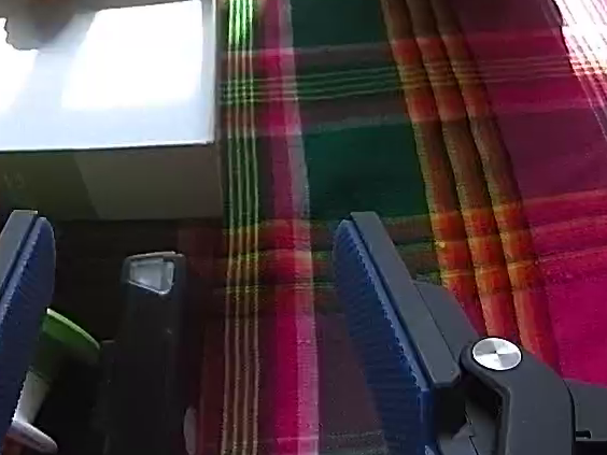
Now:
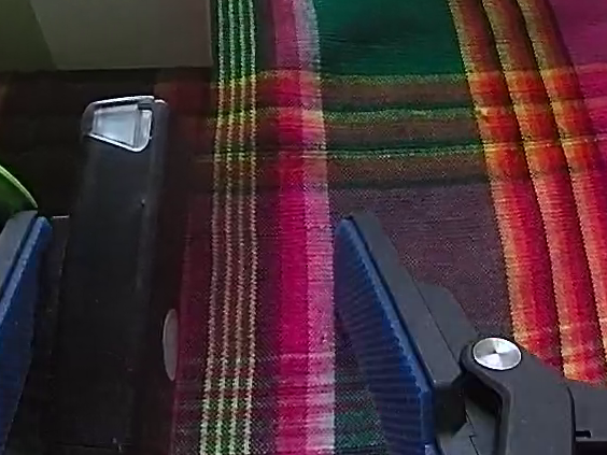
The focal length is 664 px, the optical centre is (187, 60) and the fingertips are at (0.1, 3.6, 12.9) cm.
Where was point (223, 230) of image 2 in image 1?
[233, 346]
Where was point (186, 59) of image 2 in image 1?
[202, 211]
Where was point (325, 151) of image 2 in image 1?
[312, 283]
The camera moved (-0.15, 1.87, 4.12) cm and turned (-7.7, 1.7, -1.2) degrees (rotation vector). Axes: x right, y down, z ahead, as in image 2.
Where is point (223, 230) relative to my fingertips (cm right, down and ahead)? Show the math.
Same point in image 1: (233, 346)
Lens distortion: too large to triangulate
Estimated depth ≈ 13.2 cm
Right of the camera = (x − centre x) × depth ÷ focal length = (223 − 187) × 13.2 ÷ 664 = 0.7 cm
Down from the camera = (y − centre y) × depth ÷ focal length = (230 − 60) × 13.2 ÷ 664 = 3.4 cm
Offset = (right, down, depth) − fingertips = (0.7, 3.4, 13.2) − (0.1, 3.6, 12.9) = (0.6, -0.2, 0.3) cm
If I closed now, would that point be between the fingertips? yes
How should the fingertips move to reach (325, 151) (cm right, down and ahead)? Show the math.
Same point in image 1: (312, 283)
Lens distortion: too large to triangulate
Estimated depth ≈ 14.1 cm
Right of the camera = (x − centre x) × depth ÷ focal length = (325 − 187) × 14.1 ÷ 664 = 2.9 cm
Down from the camera = (y − centre y) × depth ÷ focal length = (151 − 60) × 14.1 ÷ 664 = 1.9 cm
Offset = (right, down, depth) − fingertips = (2.9, 1.9, 14.1) − (0.1, 3.6, 12.9) = (2.8, -1.7, 1.2) cm
If I closed now, would that point be between the fingertips? no
